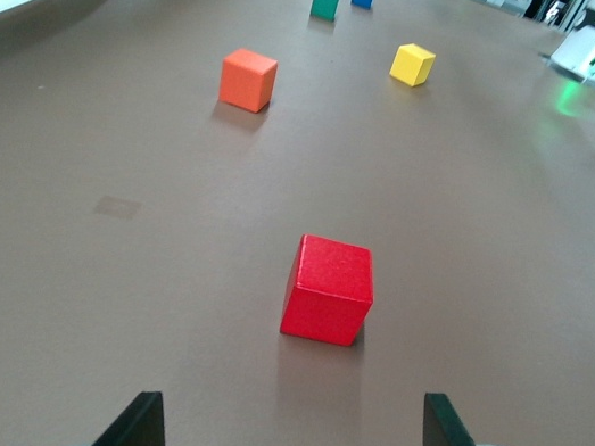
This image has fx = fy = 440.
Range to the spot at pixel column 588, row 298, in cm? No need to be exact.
It's 40 cm away.
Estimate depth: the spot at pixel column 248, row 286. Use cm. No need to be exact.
Maybe 32 cm.
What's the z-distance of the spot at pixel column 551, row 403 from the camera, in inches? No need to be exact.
It's roughly 12 in from the lens.
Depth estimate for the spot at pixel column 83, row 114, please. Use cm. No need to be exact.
Roughly 43 cm from the viewpoint.
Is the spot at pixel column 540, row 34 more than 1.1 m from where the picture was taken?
Yes.
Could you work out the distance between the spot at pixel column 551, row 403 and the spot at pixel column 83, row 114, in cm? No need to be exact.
approx 47 cm
